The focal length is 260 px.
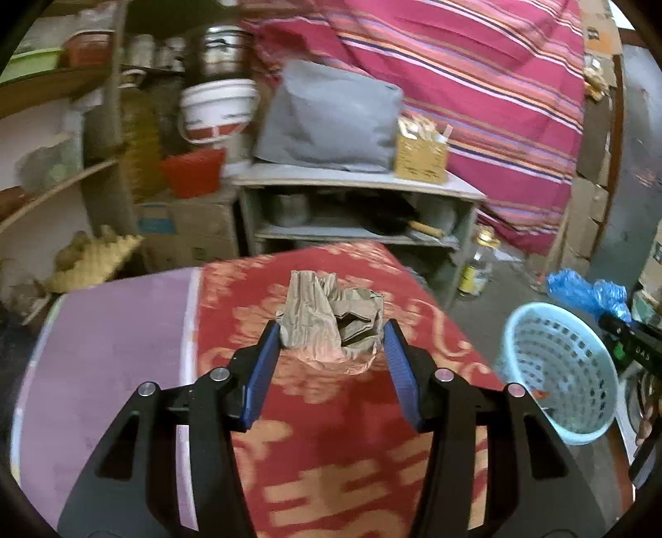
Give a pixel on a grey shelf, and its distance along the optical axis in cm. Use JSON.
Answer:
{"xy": [356, 178], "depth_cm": 69.7}

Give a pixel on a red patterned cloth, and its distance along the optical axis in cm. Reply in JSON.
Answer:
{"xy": [331, 435], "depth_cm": 19.8}

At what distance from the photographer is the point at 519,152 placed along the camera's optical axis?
90.7 centimetres

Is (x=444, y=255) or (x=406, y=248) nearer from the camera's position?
(x=444, y=255)

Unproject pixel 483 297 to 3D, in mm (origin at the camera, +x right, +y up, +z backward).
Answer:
(763, -174, -1116)

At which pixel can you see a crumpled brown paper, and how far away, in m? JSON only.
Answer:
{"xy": [327, 319], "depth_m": 0.109}

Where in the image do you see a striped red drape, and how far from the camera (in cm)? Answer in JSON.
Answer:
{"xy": [476, 83], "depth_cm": 77.8}

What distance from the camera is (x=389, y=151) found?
724mm

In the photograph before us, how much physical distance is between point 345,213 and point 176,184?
614mm

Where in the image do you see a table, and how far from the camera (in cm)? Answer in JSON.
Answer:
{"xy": [124, 331], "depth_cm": 27.4}

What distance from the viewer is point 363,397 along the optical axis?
234mm

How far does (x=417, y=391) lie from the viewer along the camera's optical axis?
0.229 feet

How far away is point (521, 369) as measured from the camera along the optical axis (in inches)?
14.35

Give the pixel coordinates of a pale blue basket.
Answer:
(559, 373)

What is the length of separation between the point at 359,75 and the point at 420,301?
0.689 meters

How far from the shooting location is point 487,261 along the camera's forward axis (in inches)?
40.30

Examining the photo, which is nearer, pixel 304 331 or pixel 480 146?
pixel 304 331

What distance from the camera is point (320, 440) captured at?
193 mm

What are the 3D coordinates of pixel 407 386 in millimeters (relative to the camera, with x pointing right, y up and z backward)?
(26, -42, -77)

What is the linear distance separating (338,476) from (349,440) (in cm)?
3.9

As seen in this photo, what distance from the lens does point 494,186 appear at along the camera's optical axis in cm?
101.5

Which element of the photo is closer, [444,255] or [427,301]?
[427,301]

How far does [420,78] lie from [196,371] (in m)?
1.141
